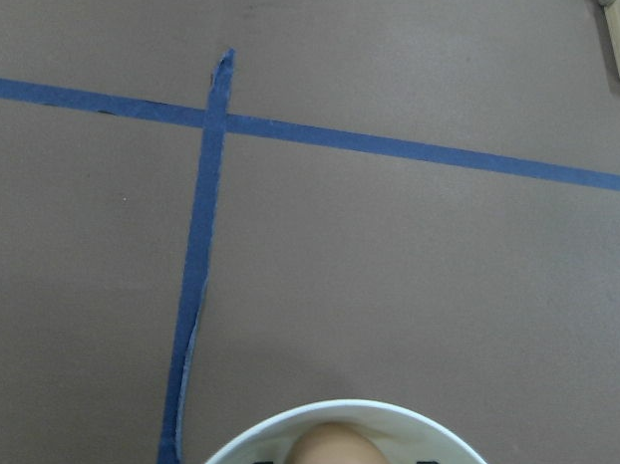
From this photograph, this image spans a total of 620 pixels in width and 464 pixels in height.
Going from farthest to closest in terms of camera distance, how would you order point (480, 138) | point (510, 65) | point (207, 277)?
point (510, 65), point (480, 138), point (207, 277)

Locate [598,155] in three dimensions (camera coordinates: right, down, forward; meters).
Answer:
(0.161, -0.043, 0.257)

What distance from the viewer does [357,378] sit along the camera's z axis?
0.189 m

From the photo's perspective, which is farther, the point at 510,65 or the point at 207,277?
the point at 510,65

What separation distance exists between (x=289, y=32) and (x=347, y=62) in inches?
1.31

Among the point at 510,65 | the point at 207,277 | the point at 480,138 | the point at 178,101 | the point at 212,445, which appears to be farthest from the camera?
the point at 510,65

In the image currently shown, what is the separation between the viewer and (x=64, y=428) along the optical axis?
162mm

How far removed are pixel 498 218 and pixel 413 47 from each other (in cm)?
10.5

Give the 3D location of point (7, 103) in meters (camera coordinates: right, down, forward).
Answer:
(-0.128, -0.054, 0.196)

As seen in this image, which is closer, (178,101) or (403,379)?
(403,379)

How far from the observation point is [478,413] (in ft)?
0.638

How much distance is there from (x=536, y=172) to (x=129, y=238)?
0.667 feet

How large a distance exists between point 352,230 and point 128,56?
0.131m

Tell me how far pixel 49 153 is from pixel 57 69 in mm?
42

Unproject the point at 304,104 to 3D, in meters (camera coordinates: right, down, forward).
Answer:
(-0.003, -0.063, 0.228)

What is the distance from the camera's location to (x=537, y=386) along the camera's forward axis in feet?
0.670

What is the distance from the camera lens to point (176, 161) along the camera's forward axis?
0.668 ft

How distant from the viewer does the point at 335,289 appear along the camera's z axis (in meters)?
0.200

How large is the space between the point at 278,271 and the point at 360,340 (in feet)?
0.148

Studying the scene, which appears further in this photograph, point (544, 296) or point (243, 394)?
point (544, 296)

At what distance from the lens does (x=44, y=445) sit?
159mm

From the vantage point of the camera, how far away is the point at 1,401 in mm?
160

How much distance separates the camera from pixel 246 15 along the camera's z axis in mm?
238
